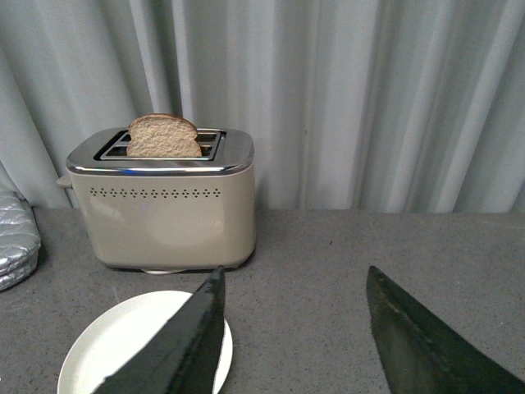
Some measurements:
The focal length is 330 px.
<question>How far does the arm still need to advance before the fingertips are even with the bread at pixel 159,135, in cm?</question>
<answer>35.7 cm.</answer>
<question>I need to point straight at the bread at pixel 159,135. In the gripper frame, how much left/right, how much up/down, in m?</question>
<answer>0.151 m to the left, 0.076 m down.</answer>
